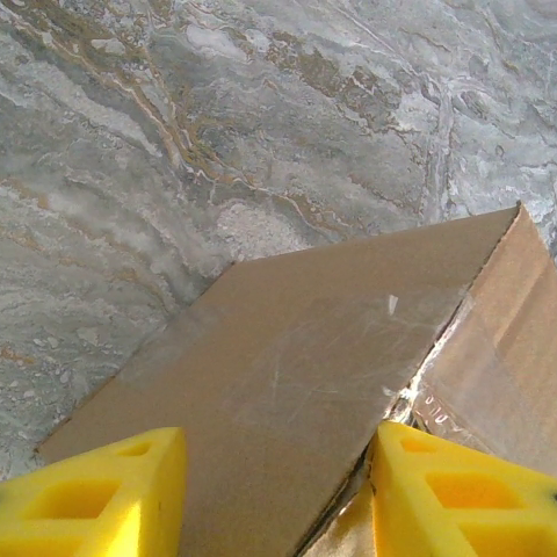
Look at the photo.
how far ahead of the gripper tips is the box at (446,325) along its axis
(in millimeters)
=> approximately 19 millimeters
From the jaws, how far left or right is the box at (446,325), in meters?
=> right: 0.039 meters
